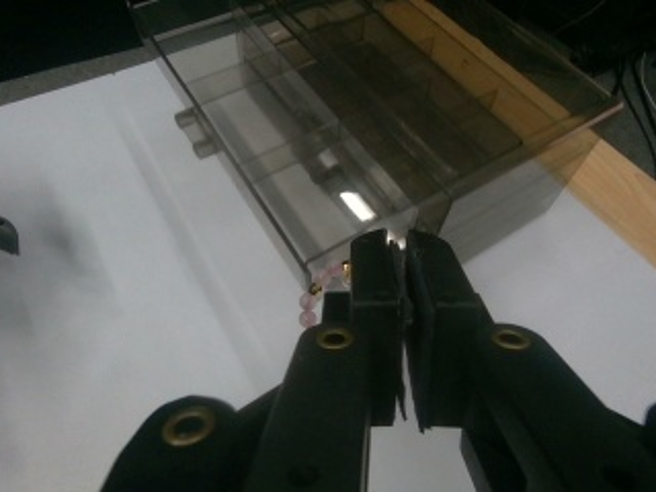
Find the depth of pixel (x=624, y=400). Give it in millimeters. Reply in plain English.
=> By my estimate, pixel (x=624, y=400) is 253 mm from the camera.
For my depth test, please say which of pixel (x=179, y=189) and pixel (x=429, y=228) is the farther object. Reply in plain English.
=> Given pixel (x=179, y=189) and pixel (x=429, y=228), the farther one from the lens is pixel (x=179, y=189).
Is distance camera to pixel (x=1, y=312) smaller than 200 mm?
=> no
